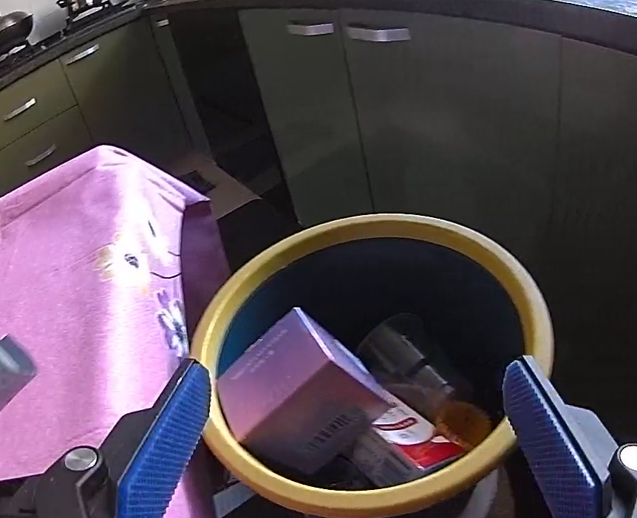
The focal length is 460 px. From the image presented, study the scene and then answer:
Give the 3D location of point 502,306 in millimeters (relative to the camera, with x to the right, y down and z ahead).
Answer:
(129, 34, 300)

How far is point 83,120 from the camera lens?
63.69 inches

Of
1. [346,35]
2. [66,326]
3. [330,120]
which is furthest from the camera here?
[330,120]

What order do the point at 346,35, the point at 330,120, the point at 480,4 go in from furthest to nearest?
the point at 330,120, the point at 346,35, the point at 480,4

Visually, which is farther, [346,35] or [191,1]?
[191,1]

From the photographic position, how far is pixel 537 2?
0.385m

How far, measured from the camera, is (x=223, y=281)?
2.164 feet

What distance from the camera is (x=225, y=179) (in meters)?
1.829

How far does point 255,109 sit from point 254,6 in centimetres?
34.3

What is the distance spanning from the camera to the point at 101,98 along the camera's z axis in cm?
162.1

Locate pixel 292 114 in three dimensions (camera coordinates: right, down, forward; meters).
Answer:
(-0.064, -0.335, 1.027)

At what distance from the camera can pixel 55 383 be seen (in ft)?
0.785

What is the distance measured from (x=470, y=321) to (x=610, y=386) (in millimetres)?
466

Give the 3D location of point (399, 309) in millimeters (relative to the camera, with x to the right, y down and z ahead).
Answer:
(68, 43, 381)

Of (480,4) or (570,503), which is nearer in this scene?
(570,503)

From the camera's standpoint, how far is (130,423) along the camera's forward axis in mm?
90

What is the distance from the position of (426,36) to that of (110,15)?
165.9 centimetres

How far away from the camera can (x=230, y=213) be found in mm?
1618

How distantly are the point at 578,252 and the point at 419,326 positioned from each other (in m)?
0.315

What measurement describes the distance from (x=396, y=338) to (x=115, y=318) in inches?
8.59

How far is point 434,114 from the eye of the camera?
636 mm

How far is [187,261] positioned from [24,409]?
1.252 ft
